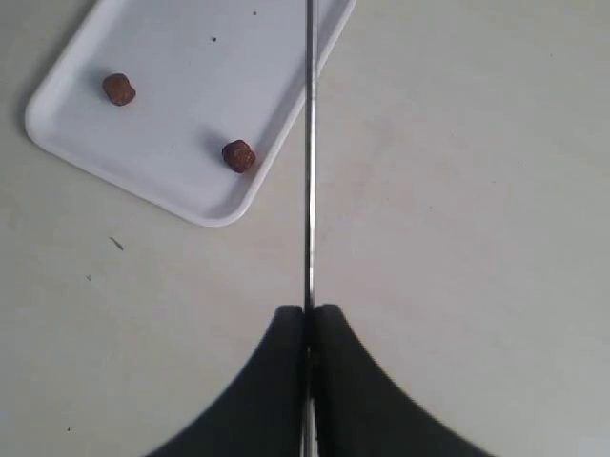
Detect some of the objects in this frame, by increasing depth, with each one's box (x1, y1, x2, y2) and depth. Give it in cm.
- small brown ball: [222, 140, 255, 173], 36.1 cm
- small brown ball: [102, 73, 136, 107], 37.3 cm
- white plastic tray: [26, 0, 356, 227], 39.9 cm

